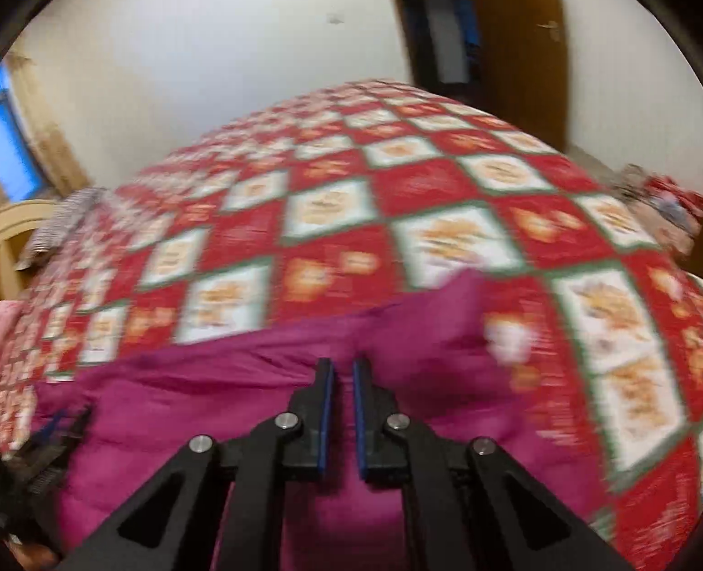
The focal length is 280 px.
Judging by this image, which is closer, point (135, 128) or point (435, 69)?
point (135, 128)

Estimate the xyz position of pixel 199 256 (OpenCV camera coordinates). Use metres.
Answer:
(-0.160, -0.032, 0.265)

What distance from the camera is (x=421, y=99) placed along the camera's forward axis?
1.703ft

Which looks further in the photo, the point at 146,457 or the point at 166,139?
the point at 166,139

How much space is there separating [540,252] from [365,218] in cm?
15.0

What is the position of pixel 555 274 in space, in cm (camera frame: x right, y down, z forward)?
(14.6, -1.0, 16.0)

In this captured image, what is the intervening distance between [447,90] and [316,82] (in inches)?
87.24

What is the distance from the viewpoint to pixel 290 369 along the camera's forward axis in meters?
0.143

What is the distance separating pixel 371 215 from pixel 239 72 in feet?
6.365

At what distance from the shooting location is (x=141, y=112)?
128.6 cm

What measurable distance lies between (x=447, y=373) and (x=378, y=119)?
485 mm

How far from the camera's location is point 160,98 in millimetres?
1287

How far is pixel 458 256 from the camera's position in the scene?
0.190 metres

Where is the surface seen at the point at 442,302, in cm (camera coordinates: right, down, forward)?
(4.3, 0.8, 12.8)

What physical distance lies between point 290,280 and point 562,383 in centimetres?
19.6

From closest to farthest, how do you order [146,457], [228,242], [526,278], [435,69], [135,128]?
[146,457] < [526,278] < [228,242] < [135,128] < [435,69]

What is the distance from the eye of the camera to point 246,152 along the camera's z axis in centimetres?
49.7

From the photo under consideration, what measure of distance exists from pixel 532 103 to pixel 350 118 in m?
1.967

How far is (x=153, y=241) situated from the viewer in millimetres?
332

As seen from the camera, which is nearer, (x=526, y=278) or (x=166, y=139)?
(x=526, y=278)

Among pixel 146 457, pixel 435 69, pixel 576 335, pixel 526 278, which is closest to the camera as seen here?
pixel 146 457

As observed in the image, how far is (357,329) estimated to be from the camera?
0.496 ft

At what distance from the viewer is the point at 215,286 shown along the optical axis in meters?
0.225
